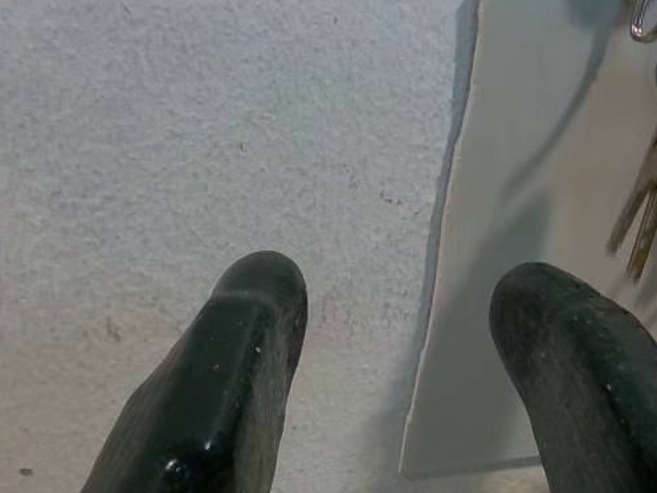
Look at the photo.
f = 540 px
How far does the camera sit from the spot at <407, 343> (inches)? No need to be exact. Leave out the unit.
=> 7
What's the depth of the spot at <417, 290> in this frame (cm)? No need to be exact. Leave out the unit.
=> 17
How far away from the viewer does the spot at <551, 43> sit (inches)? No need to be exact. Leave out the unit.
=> 6
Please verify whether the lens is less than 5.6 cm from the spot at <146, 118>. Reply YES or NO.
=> NO
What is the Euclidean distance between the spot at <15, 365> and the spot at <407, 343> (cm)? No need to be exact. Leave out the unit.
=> 11
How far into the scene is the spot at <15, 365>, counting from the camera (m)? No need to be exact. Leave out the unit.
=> 0.15
